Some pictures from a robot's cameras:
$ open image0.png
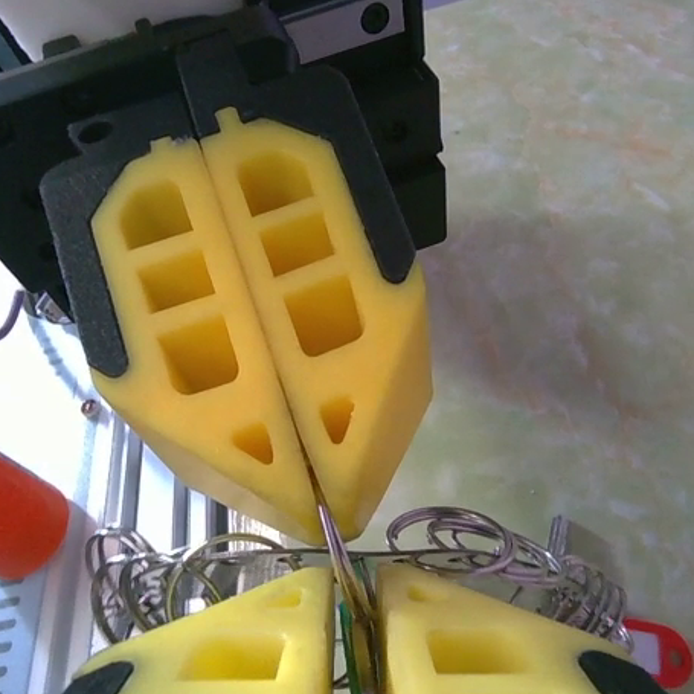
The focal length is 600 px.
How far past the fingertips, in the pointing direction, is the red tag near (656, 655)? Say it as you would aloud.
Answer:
Nine centimetres
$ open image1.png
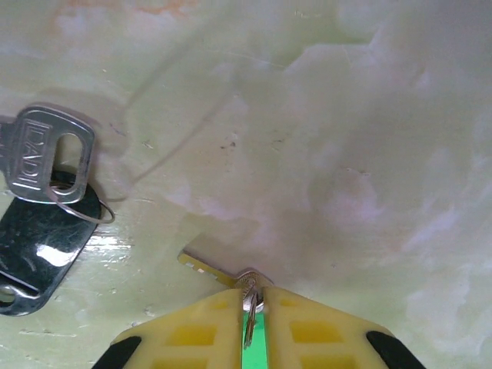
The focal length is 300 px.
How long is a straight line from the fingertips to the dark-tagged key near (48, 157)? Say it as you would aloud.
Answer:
Seven centimetres
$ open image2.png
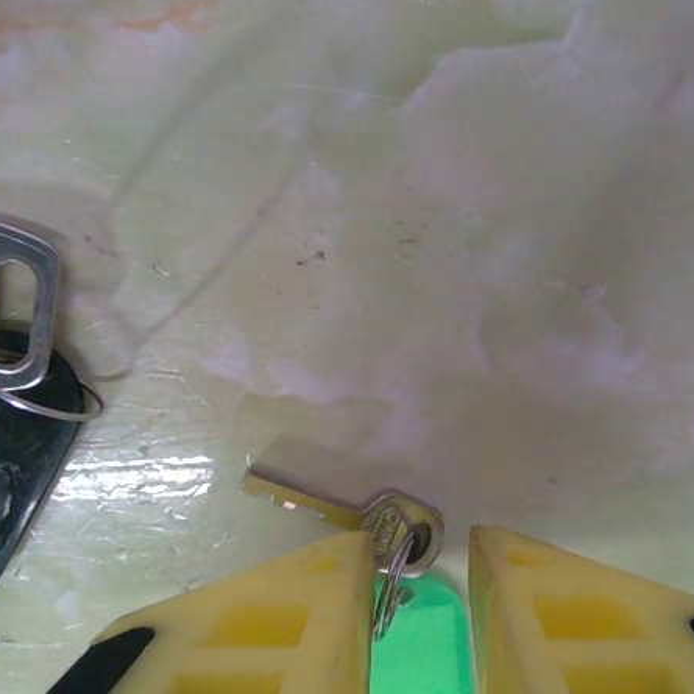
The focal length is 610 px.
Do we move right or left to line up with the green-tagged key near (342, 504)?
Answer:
Left
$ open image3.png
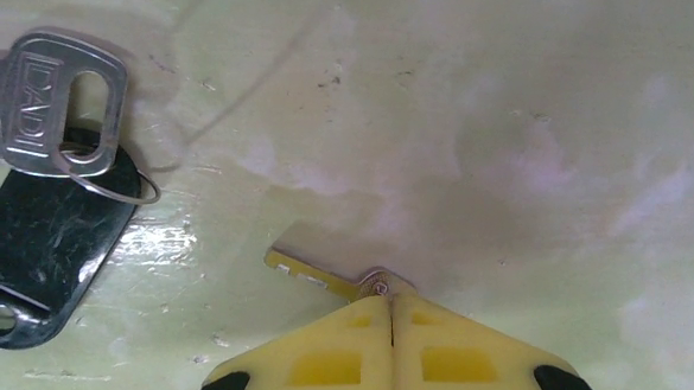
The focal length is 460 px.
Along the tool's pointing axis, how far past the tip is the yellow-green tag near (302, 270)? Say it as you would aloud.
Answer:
One centimetre
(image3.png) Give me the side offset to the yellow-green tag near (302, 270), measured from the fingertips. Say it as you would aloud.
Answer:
Left two centimetres
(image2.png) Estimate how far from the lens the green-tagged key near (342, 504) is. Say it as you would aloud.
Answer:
Ten centimetres
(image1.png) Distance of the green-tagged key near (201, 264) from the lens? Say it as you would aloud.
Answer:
Ten centimetres
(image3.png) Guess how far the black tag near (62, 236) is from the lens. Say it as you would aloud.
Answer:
Nine centimetres
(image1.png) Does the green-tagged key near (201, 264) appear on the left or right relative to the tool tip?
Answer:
Left
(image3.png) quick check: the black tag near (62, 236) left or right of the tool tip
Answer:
Left
